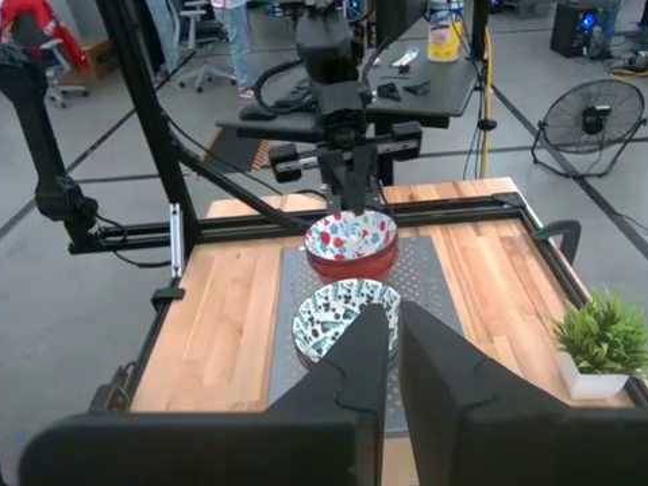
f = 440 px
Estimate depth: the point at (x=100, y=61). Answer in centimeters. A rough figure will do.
approx. 503 cm

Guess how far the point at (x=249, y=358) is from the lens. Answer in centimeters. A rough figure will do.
approx. 72 cm

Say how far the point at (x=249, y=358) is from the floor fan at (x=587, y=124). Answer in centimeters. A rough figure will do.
approx. 261 cm

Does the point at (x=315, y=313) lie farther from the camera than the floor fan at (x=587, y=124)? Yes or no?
no

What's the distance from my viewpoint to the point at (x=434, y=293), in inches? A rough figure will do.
approx. 23 in

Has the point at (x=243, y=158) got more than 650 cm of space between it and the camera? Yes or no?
no

